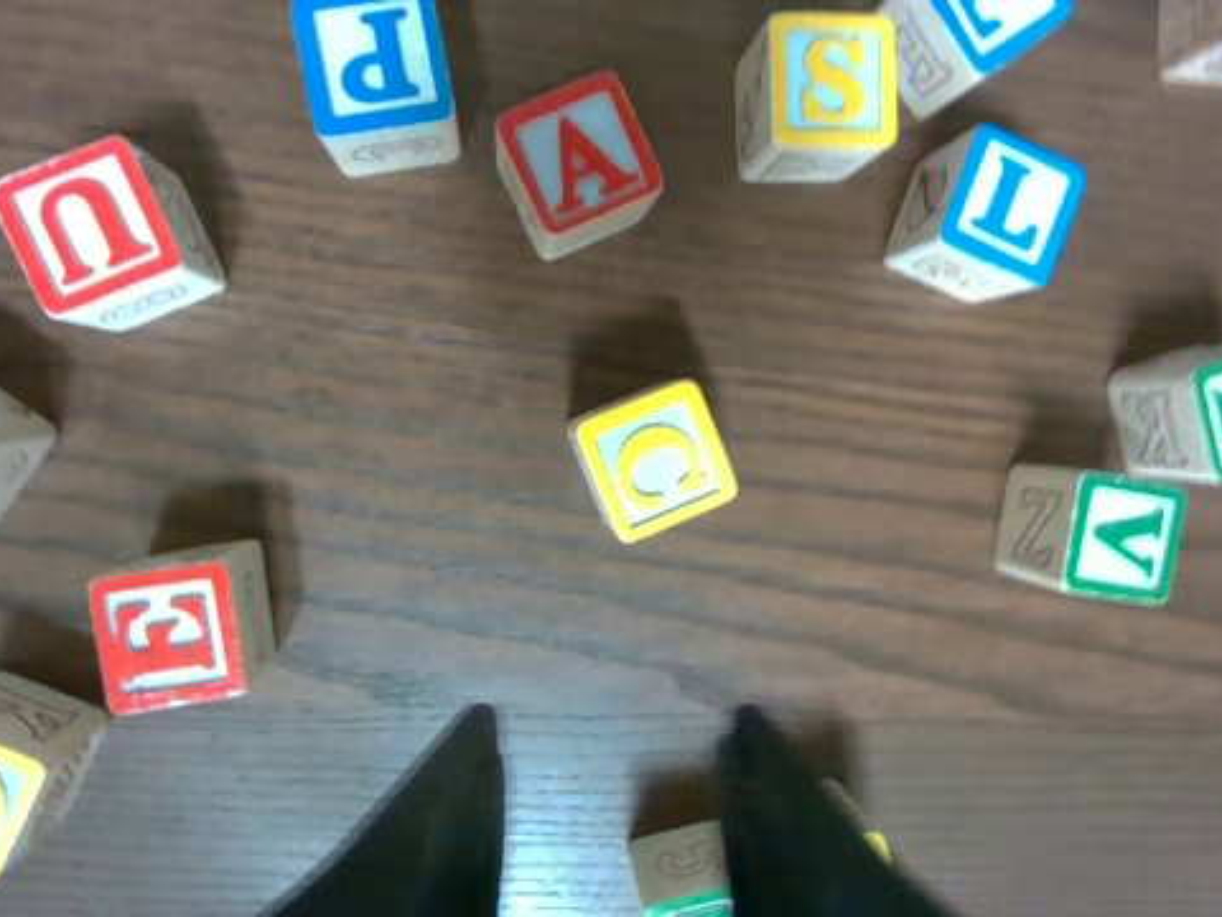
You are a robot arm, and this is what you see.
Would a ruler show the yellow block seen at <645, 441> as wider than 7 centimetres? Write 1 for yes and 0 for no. 0
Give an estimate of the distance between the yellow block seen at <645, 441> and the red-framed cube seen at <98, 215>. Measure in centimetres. 12.4
